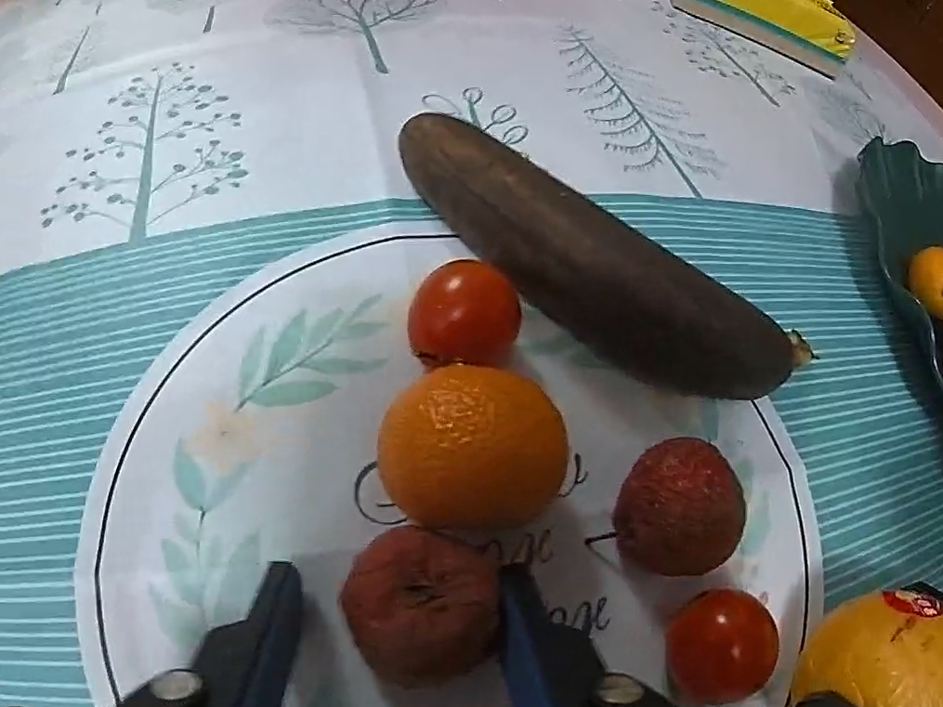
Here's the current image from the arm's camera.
Input: How do the blackened banana and the lychee compare, which is closer to the camera?
Output: lychee
Input: Give your best guess for how wide the wrinkled brown fruit is. Answer in millimetres.
Output: 32
Input: Now find how far the blackened banana @ (x=595, y=271) is from the lychee @ (x=676, y=510). Answer in millimetres.
Output: 61
Input: Where along the depth axis is the wrinkled brown fruit, counting from the camera? Answer in millimetres.
Output: 104
